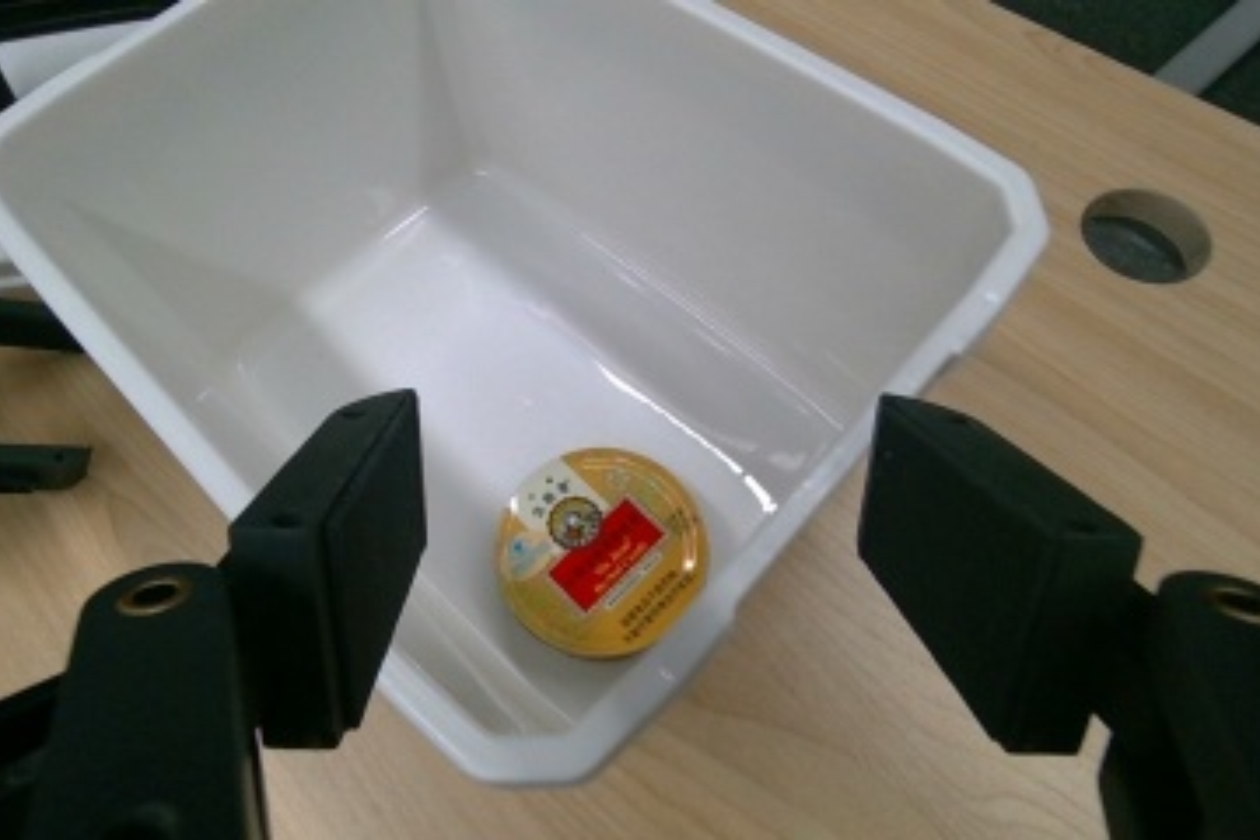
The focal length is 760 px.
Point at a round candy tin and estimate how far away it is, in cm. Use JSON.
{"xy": [603, 537], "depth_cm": 24.9}
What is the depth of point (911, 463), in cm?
8.6
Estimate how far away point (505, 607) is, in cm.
26.9
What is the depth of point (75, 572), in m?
0.290
